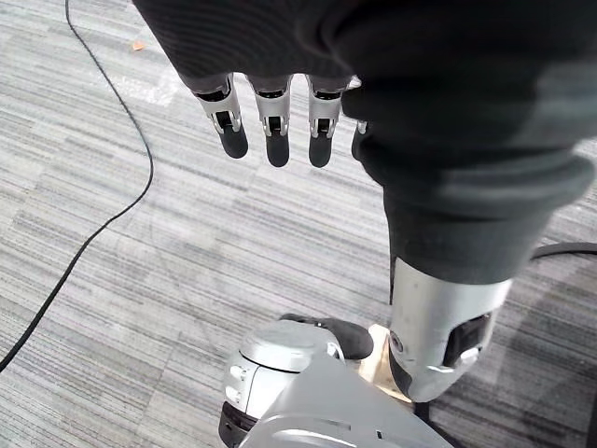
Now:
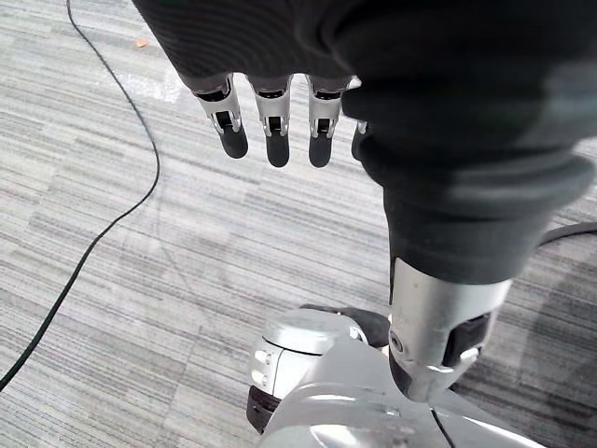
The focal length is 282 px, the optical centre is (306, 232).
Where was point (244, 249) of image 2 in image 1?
[229, 256]
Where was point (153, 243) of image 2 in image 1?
[137, 245]
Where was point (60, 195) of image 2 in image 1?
[46, 194]
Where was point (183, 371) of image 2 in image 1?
[159, 377]
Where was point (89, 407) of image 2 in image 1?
[62, 410]
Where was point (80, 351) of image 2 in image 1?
[56, 353]
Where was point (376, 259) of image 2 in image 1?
[359, 271]
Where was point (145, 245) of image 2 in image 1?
[129, 248]
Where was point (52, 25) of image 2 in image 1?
[50, 24]
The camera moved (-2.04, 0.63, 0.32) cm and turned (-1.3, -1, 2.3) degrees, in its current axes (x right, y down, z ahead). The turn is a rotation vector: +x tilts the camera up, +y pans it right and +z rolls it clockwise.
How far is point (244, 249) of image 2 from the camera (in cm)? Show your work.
In image 1: (229, 256)
Lens distortion: small
Without the rotation = (229, 256) rotated by (1.3, 1, -2.3) degrees = (235, 252)
Parallax in x = 235 - 244 = -9 px, too small to triangulate
Depth by eye ≈ 59.8 cm
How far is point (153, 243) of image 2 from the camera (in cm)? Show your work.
In image 1: (137, 245)
Lens distortion: small
Without the rotation = (137, 245) rotated by (1.3, 1, -2.3) degrees = (144, 245)
Parallax in x = 144 - 153 = -9 px, too small to triangulate
Depth by eye ≈ 61.5 cm
